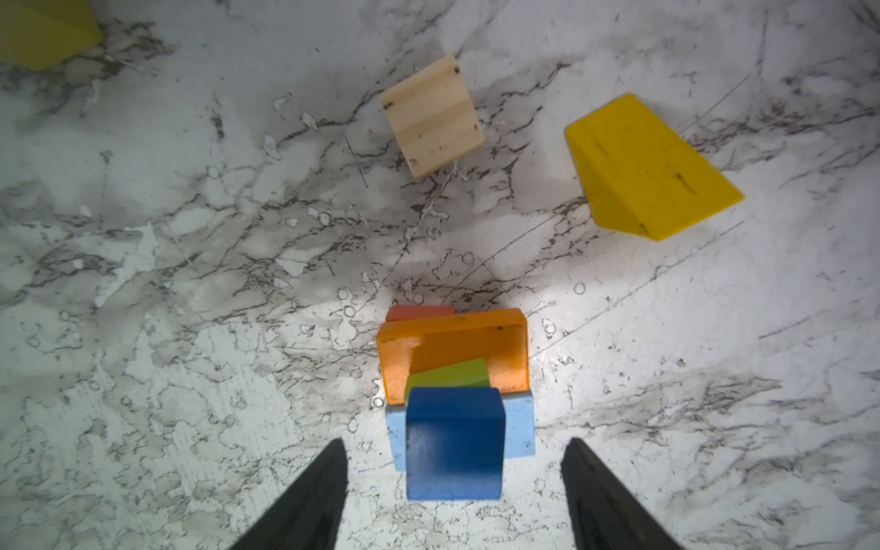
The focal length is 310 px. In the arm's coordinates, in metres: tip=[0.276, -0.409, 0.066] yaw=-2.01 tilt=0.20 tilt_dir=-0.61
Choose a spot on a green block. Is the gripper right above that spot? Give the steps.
Green block: at (449, 376)
Going straight down, the gripper lands at: (449, 460)
Gap right in the image ≈ 0.000 m
Gap up in the image ≈ 0.013 m
Image right, in the arm's axes = (cos(yaw), sin(yaw)) = (cos(-2.01), sin(-2.01)) = (-0.425, -0.905)
Image up, in the arm's axes = (-sin(yaw), cos(yaw)) = (0.905, -0.425)
Move = gap right · image right + gap up · image up = 0.000 · (-0.425, -0.905) + 0.013 · (0.905, -0.425) = (0.012, -0.006) m
Goal = tip + move = (0.276, -0.409) + (0.012, -0.006) = (0.288, -0.415) m
Distance to move = √(0.012² + (-0.006)²) = 0.013 m
Lined up (within 0.02 m)? 0.013 < 0.02, so yes
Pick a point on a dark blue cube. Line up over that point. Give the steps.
Dark blue cube: at (455, 442)
Going straight down, the gripper lands at: (449, 460)
Gap right in the image ≈ 0.001 m
Gap up in the image ≈ 0.006 m
Image right, in the arm's axes = (cos(yaw), sin(yaw)) = (cos(-2.01), sin(-2.01)) = (-0.425, -0.905)
Image up, in the arm's axes = (-sin(yaw), cos(yaw)) = (0.905, -0.425)
Move = gap right · image right + gap up · image up = 0.001 · (-0.425, -0.905) + 0.006 · (0.905, -0.425) = (0.005, -0.003) m
Goal = tip + move = (0.276, -0.409) + (0.005, -0.003) = (0.281, -0.412) m
Distance to move = √(0.005² + (-0.003)²) = 0.006 m
Lined up before the move (within 0.02 m)? 0.006 < 0.02, so yes
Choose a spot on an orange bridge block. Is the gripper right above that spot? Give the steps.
Orange bridge block: at (457, 343)
Going straight down, the gripper lands at: (449, 460)
Gap right in the image ≈ 0.004 m
Gap up in the image ≈ 0.022 m
Image right, in the arm's axes = (cos(yaw), sin(yaw)) = (cos(-2.01), sin(-2.01)) = (-0.425, -0.905)
Image up, in the arm's axes = (-sin(yaw), cos(yaw)) = (0.905, -0.425)
Move = gap right · image right + gap up · image up = 0.004 · (-0.425, -0.905) + 0.022 · (0.905, -0.425) = (0.018, -0.013) m
Goal = tip + move = (0.276, -0.409) + (0.018, -0.013) = (0.294, -0.422) m
Distance to move = √(0.018² + (-0.013)²) = 0.022 m
Lined up (within 0.02 m)? 0.022 ≥ 0.02, so no
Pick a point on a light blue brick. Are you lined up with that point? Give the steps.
Light blue brick: at (519, 429)
Going straight down, the gripper lands at: (449, 460)
Gap right in the image ≈ 0.030 m
Gap up in the image ≈ -0.015 m (measured in the arm's xy plane; from this camera angle, the point appears above the landing spot)
Image right, in the arm's axes = (cos(yaw), sin(yaw)) = (cos(-2.01), sin(-2.01)) = (-0.425, -0.905)
Image up, in the arm's axes = (-sin(yaw), cos(yaw)) = (0.905, -0.425)
Move = gap right · image right + gap up · image up = 0.030 · (-0.425, -0.905) + (-0.015) · (0.905, -0.425) = (-0.026, -0.021) m
Goal = tip + move = (0.276, -0.409) + (-0.026, -0.021) = (0.250, -0.430) m
Distance to move = √((-0.026)² + (-0.021)²) = 0.033 m
Lined up (within 0.02 m)? 0.033 ≥ 0.02, so no
